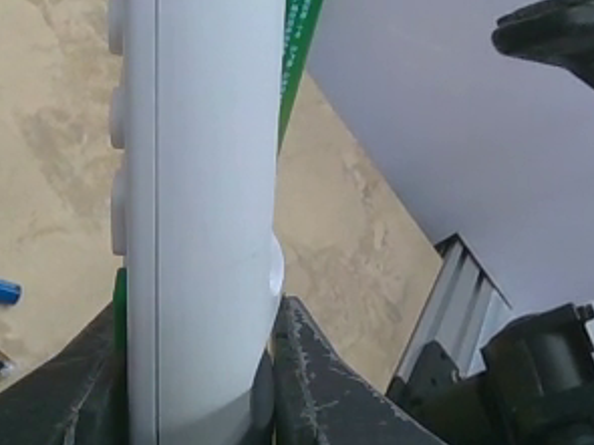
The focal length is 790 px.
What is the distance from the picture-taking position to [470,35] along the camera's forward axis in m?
0.753

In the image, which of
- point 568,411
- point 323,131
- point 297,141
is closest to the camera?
point 568,411

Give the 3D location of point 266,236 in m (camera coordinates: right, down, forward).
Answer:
(-0.004, 0.002, 0.097)

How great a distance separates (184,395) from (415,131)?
0.730m

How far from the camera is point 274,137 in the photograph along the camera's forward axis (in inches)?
3.65

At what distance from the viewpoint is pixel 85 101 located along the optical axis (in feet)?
1.600

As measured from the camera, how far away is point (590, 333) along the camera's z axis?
0.499 metres

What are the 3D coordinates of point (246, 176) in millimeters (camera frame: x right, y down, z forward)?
(-6, -5, 90)

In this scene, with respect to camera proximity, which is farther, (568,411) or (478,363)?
(478,363)

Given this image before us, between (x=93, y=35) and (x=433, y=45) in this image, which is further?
(x=433, y=45)

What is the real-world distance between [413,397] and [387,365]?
3.3cm

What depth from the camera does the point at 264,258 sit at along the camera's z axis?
3.85 inches

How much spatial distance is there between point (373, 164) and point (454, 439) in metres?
0.318

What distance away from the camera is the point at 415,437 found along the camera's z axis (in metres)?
0.083

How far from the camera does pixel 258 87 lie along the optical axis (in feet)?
0.284

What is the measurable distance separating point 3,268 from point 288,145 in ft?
1.091

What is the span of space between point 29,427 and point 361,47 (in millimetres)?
741

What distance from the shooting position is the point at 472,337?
29.26 inches

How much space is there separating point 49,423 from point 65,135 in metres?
0.398

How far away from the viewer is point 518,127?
0.771m

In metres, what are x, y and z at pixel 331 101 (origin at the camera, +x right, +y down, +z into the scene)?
(0.035, -0.127, 0.821)

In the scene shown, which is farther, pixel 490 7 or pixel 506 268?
pixel 506 268

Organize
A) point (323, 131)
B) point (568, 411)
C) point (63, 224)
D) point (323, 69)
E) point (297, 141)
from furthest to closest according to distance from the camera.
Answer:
point (323, 69) → point (323, 131) → point (297, 141) → point (568, 411) → point (63, 224)
